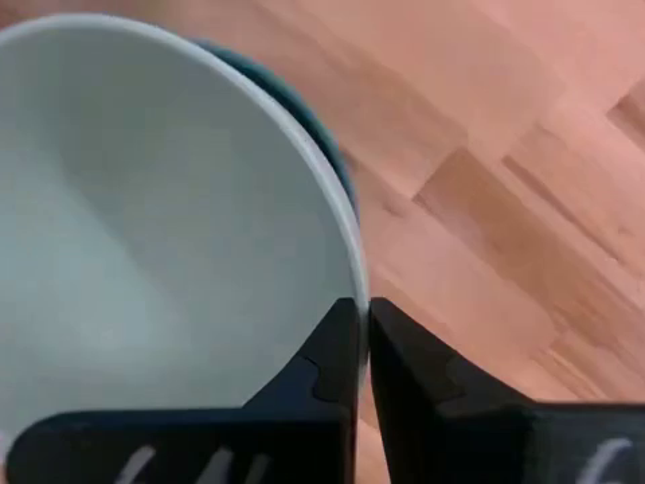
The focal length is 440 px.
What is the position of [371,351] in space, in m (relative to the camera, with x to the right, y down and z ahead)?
(0.010, 0.023, 0.093)

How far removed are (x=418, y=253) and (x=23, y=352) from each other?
0.629 ft

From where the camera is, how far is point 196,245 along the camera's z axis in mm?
160

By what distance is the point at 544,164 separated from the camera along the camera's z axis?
0.741 ft

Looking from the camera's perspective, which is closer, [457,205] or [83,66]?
[83,66]

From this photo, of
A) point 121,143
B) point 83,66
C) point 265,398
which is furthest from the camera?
point 121,143

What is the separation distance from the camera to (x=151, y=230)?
6.47 inches

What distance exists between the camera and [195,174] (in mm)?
146

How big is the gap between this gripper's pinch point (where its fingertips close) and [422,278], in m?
0.154

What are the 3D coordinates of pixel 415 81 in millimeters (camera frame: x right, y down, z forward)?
(47, -81, 222)

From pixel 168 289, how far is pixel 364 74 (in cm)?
14.3

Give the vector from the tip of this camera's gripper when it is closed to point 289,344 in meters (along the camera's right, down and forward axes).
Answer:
(-0.022, 0.016, 0.040)

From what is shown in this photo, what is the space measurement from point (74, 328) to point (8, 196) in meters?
0.053

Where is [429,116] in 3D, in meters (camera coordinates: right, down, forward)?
(0.055, -0.065, 0.226)

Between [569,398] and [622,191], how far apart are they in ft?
0.428

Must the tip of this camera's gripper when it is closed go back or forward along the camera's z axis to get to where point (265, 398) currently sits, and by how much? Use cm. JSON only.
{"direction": "back", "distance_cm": 4.9}

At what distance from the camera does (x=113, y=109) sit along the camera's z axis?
0.447 feet

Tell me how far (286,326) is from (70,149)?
9.4 centimetres

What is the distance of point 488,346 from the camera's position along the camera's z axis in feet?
0.866

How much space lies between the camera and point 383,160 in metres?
0.237

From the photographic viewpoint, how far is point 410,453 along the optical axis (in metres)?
0.069

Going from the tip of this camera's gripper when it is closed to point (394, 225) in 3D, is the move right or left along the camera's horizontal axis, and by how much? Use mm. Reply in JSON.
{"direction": "right", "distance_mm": 29}

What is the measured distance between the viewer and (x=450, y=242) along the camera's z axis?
0.246 metres

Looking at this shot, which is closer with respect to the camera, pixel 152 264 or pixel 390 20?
pixel 152 264

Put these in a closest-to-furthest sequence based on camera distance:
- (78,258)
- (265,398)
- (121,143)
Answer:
(265,398) → (121,143) → (78,258)

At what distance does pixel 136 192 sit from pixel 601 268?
0.778 ft

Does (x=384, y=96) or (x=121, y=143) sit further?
(x=384, y=96)
